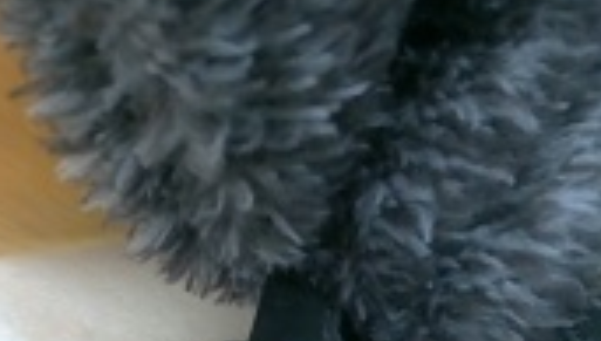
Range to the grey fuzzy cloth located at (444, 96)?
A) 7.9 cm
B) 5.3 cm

A)

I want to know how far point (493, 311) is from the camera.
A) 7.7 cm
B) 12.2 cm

A)

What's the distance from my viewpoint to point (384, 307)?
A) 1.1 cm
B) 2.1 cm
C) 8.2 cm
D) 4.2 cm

C)

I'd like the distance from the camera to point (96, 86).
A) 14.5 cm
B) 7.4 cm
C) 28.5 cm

B)

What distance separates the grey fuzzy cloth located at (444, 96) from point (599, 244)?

2.2 cm

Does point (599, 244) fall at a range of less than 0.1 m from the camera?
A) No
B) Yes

B)

